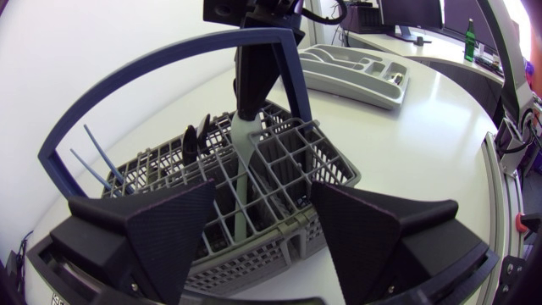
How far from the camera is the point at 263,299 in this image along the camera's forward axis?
0.491 ft

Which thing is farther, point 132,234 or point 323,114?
point 323,114

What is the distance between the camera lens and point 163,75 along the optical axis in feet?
1.90

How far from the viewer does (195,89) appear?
2.171 ft

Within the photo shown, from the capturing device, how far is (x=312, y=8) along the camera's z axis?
72.3 cm

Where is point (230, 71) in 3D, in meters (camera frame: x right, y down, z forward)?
(-0.129, -0.267, 0.729)

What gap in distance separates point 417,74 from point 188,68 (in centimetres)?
82.3

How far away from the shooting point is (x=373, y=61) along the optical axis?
474 mm

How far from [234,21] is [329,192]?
0.18 m

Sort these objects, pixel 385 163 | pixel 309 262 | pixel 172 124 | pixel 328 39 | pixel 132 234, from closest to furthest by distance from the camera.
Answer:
pixel 132 234
pixel 309 262
pixel 385 163
pixel 172 124
pixel 328 39

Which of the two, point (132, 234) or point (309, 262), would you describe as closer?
point (132, 234)

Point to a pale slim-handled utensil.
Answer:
[243,169]

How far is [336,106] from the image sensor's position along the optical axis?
400mm

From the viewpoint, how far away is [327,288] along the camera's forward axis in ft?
0.48

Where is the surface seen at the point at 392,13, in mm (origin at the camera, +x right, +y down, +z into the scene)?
(762, -732, 758)

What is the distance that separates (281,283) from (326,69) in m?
0.49

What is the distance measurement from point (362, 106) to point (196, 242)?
41.4 cm

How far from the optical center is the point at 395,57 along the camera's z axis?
619mm
